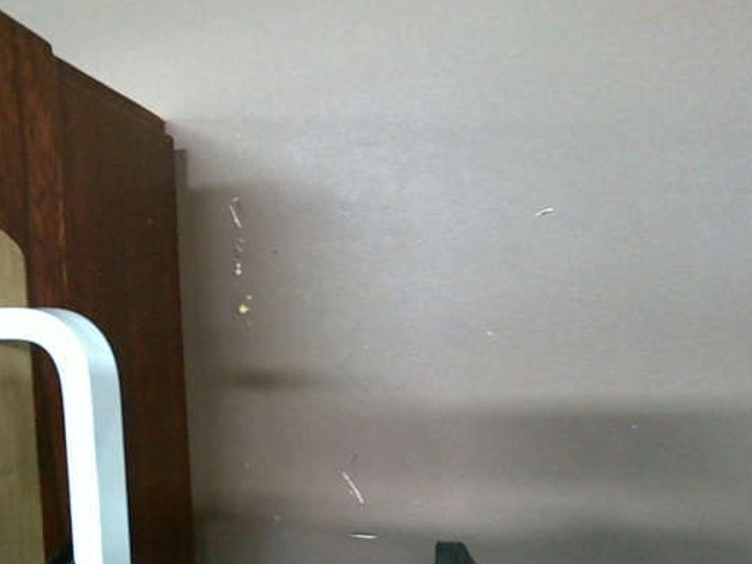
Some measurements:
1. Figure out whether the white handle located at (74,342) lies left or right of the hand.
Aligning the TCP with the white handle located at (74,342) requires a shift to the left.
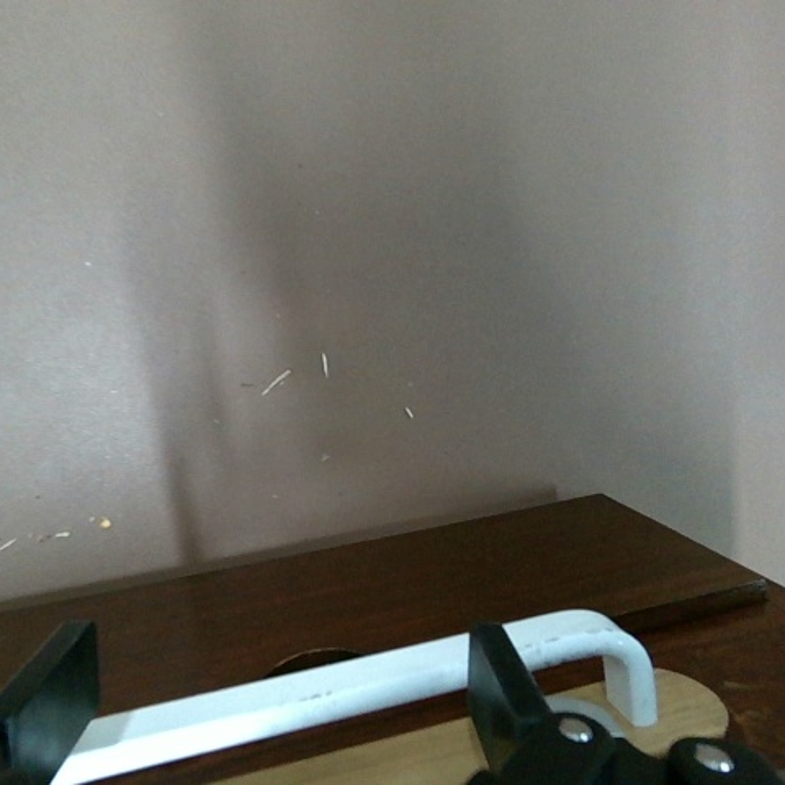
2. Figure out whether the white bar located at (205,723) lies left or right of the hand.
Aligning the TCP with the white bar located at (205,723) requires a shift to the left.
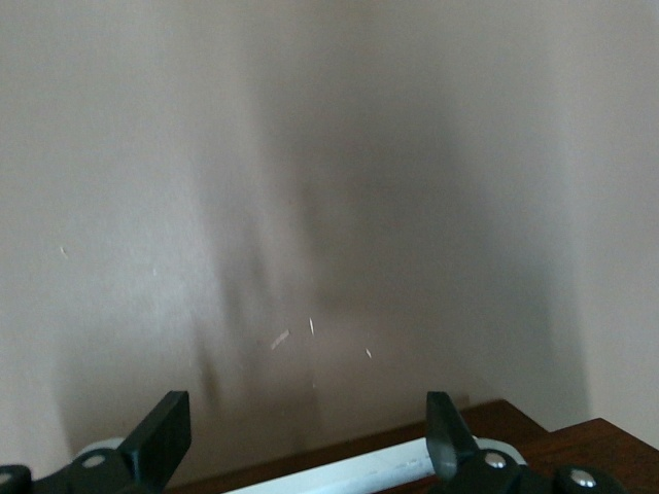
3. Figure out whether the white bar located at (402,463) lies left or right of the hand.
Aligning the TCP with the white bar located at (402,463) requires a shift to the right.
